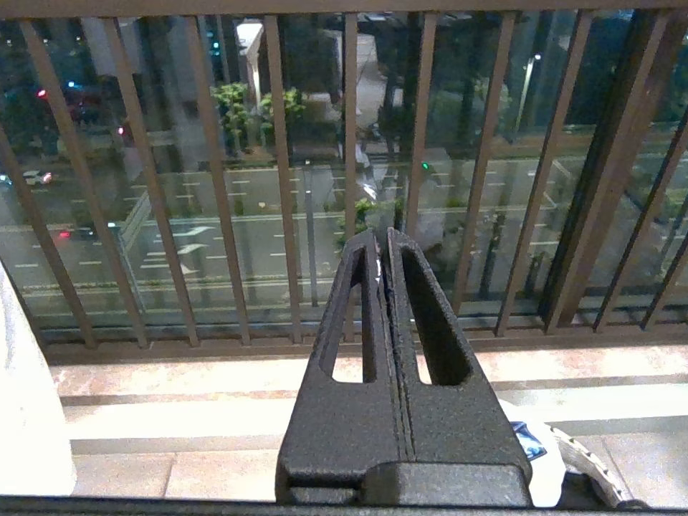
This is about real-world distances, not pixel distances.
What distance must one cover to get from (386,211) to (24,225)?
28.46 inches

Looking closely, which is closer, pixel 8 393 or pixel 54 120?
pixel 8 393

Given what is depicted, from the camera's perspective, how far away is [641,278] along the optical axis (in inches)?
43.78

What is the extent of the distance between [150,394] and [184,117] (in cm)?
63.4

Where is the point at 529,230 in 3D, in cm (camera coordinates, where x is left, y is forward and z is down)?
(-38.4, 99.1, -5.8)

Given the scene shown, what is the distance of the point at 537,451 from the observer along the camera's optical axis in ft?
2.50

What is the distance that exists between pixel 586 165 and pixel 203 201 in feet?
2.46

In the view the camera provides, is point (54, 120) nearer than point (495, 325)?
Yes

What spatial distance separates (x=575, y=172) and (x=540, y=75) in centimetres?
22.8

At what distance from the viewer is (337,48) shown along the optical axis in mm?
746

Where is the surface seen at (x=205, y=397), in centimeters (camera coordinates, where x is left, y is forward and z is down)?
(32.4, 108.0, 32.3)

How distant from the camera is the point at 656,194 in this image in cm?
94.4

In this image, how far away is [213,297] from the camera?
3.517 feet

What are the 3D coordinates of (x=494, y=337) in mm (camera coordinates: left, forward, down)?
(-363, 1153, 195)

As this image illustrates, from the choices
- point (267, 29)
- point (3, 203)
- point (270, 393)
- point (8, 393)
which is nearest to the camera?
point (8, 393)

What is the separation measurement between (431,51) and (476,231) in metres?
0.39

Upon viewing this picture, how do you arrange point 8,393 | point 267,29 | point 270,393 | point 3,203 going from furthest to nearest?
point 270,393 → point 3,203 → point 267,29 → point 8,393

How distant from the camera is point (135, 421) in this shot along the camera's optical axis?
1164 millimetres

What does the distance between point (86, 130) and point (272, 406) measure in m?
0.75

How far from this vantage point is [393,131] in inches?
33.13

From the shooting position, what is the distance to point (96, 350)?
1.10 meters

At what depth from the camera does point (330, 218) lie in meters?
0.95

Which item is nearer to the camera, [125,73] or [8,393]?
[8,393]
